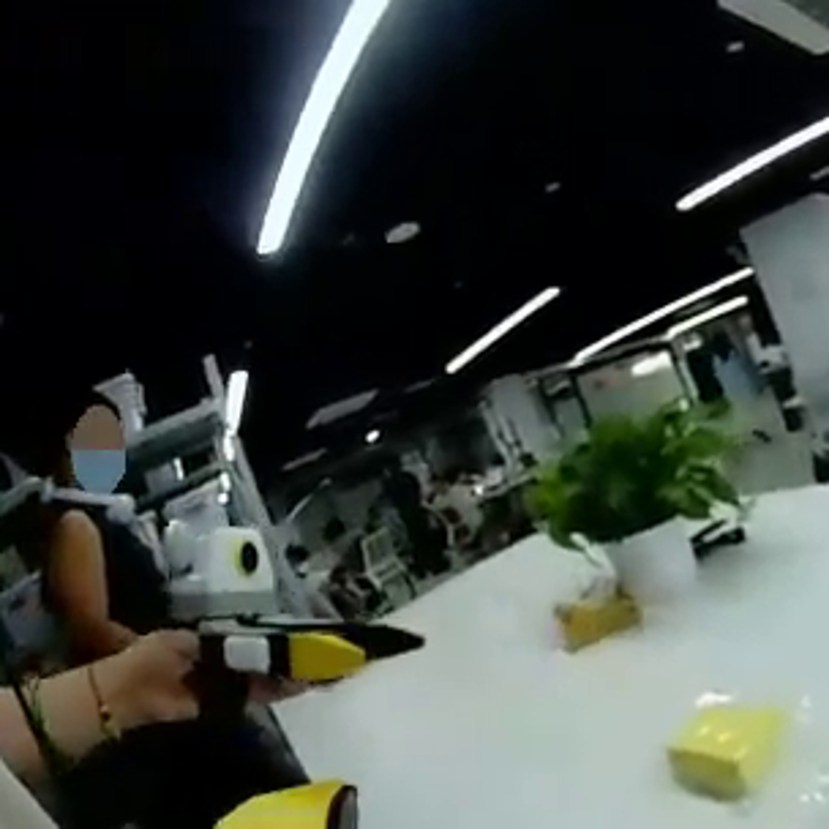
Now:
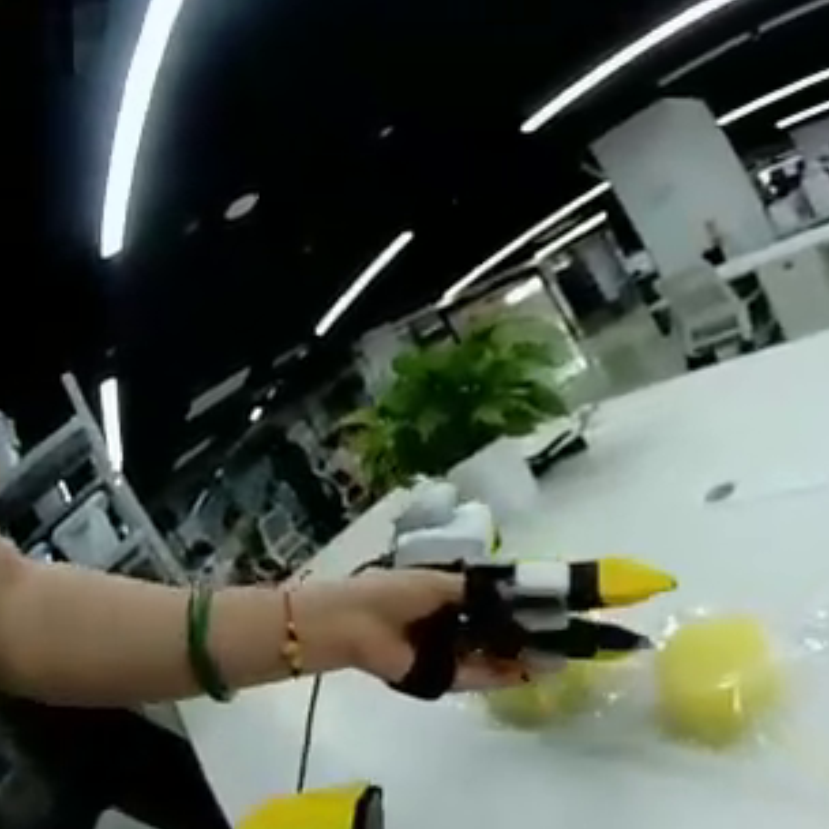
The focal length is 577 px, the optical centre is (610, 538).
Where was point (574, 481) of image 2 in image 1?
[735, 571]
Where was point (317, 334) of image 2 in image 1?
[447, 371]
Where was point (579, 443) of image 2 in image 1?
[738, 534]
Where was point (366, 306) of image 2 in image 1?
[500, 354]
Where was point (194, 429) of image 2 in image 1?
[311, 438]
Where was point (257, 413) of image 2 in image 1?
[374, 435]
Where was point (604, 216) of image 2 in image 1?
[742, 302]
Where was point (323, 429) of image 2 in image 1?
[436, 464]
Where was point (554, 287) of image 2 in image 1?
[683, 365]
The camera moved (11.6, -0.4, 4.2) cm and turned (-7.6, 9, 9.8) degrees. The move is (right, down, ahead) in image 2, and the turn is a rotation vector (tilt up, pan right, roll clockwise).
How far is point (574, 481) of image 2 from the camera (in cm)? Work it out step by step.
Match in image 1: (735, 571)
Lens distortion: small
With the camera's turn undone = (735, 571) rotated by (7.6, -9, -9.8) degrees = (640, 481)
Disparity in x = 640 - 574 = 66 px
Pixels from centre = 640 - 610 = 30 px
Depth = (focal length × move right - pixels from centre × move ahead) / disparity = (577 × 11.6 - 30 × 4.2) / 66 = (6693.2 - 126) / 66 = 6567.2 / 66 = 99.5 cm
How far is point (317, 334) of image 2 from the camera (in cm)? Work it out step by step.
Match in image 1: (447, 371)
Lens distortion: too large to triangulate
Depth ≈ 512.6 cm
